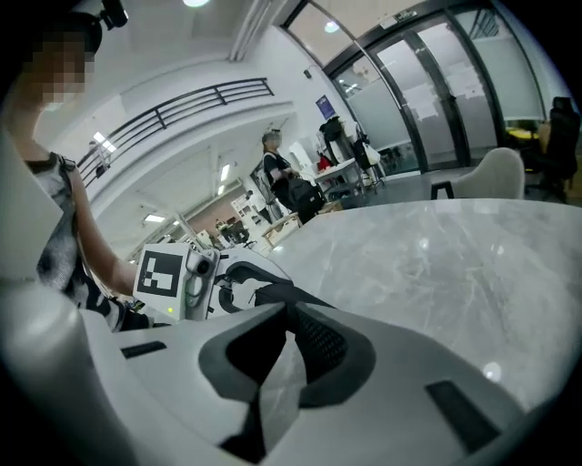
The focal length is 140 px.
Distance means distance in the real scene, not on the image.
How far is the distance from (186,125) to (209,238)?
12.168 feet

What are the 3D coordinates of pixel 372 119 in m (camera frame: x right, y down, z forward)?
(1.546, -2.230, 1.895)

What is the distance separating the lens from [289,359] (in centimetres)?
19.8

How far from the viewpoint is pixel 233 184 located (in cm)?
460.0

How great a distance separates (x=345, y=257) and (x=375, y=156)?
236.2 centimetres

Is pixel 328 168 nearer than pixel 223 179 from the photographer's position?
Yes

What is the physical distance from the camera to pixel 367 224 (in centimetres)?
40.9

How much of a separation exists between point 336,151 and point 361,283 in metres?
2.700

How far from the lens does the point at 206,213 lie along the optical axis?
4.425 metres

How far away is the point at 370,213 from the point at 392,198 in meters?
1.908

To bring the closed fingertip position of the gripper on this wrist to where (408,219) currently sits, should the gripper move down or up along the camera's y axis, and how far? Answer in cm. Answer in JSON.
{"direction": "up", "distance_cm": 10.3}

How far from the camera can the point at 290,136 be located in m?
3.122

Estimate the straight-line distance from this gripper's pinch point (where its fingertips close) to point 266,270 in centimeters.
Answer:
8.3

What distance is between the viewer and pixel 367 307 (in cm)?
20.8

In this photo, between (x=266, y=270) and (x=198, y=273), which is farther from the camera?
(x=266, y=270)

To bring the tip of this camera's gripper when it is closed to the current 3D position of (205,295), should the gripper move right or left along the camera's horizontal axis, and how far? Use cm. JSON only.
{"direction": "left", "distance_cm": 10.3}

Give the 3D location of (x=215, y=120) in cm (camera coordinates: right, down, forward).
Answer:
(-127.9, -200.8, 176.3)

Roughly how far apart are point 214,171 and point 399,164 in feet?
15.166

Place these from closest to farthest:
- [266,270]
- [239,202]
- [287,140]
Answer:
[266,270], [287,140], [239,202]

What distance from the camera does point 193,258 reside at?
14.8 cm

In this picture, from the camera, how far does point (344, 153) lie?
2166mm

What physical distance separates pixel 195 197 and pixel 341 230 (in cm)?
541.0

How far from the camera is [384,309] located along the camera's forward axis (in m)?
0.187

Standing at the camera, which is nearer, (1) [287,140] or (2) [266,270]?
(2) [266,270]

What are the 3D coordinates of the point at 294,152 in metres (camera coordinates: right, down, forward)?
(0.087, -2.062, 3.019)

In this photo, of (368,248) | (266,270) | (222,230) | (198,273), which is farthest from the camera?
(222,230)

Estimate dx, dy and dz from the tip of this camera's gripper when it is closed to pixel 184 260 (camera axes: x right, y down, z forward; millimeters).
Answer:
(-123, -25, 36)
